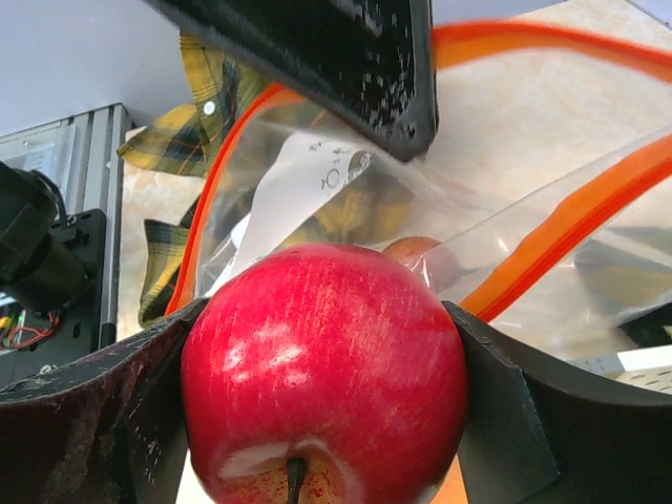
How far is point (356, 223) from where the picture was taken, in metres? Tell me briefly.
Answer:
The distance from the camera to point (356, 223) is 0.363 m.
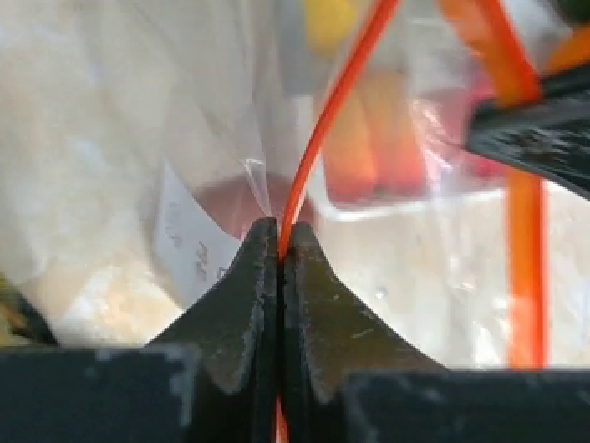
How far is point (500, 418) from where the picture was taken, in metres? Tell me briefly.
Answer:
The distance from the camera to point (500, 418) is 0.033 m.
